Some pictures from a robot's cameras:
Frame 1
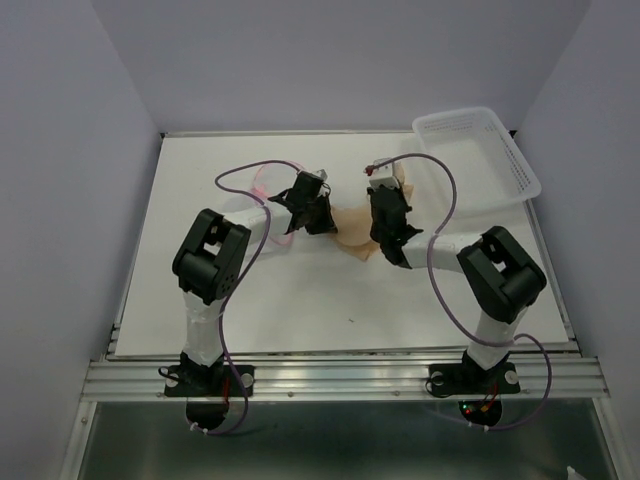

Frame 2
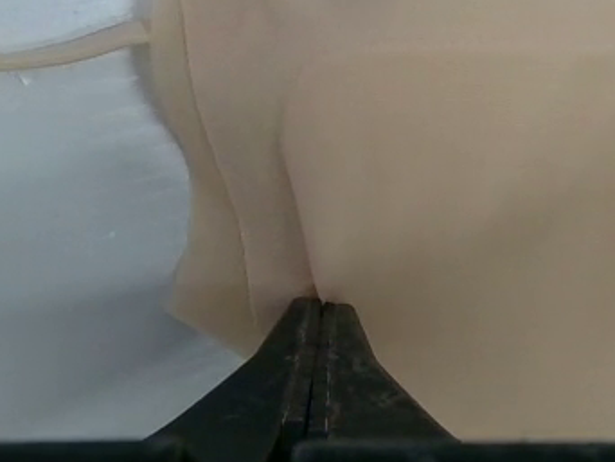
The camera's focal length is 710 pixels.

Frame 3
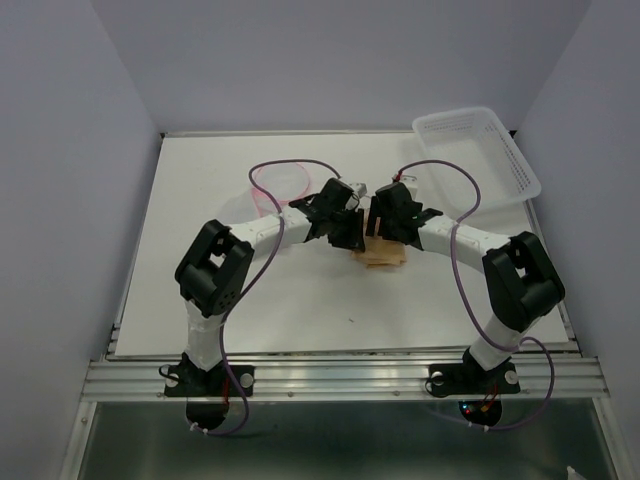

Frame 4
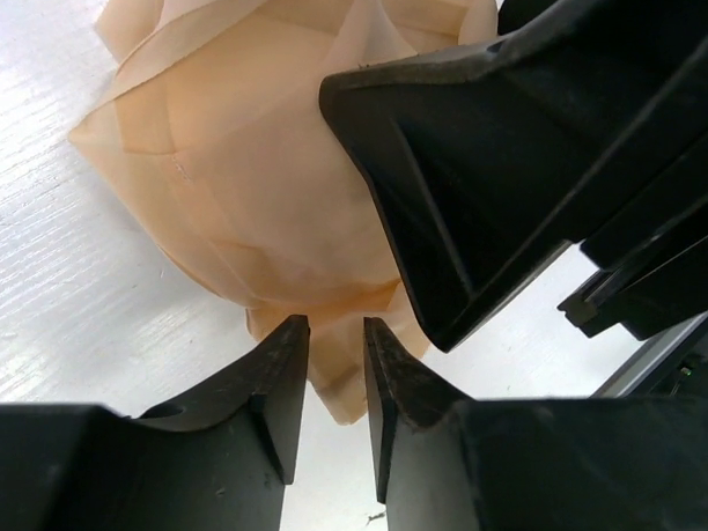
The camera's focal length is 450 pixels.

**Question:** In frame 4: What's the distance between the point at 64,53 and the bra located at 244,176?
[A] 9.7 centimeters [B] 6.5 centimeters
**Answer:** [B] 6.5 centimeters

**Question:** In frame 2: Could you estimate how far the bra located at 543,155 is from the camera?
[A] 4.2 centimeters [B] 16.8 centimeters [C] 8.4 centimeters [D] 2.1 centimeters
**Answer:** [B] 16.8 centimeters

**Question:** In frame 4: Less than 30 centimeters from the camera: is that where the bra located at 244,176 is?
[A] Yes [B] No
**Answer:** [A] Yes

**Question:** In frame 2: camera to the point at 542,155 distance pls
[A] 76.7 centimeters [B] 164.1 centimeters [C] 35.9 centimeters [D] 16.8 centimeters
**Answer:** [D] 16.8 centimeters

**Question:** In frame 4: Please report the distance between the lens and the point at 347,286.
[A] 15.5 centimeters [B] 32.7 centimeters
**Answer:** [A] 15.5 centimeters

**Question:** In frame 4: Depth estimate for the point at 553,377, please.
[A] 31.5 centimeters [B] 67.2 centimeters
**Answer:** [A] 31.5 centimeters

